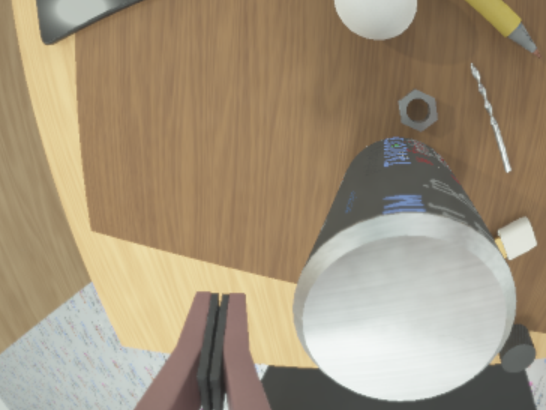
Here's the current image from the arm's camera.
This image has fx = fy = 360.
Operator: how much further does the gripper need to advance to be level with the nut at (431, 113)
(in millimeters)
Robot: 88 millimeters
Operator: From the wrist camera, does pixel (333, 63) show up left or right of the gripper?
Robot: right
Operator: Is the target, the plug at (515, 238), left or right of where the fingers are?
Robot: right
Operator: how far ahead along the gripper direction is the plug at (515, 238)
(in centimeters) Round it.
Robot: 6 centimeters
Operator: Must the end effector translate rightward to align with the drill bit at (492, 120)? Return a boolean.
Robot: true
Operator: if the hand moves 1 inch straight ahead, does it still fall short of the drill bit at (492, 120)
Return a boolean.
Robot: true
